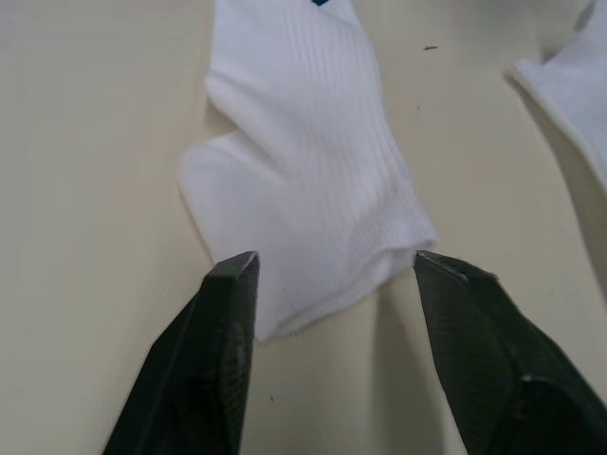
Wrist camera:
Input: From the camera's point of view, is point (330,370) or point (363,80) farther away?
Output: point (363,80)
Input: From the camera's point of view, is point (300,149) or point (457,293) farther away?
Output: point (300,149)
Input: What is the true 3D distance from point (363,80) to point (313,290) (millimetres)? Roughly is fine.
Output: 77 mm
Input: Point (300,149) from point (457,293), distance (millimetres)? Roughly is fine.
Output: 65 mm
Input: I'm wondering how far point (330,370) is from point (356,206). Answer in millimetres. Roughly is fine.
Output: 47 mm
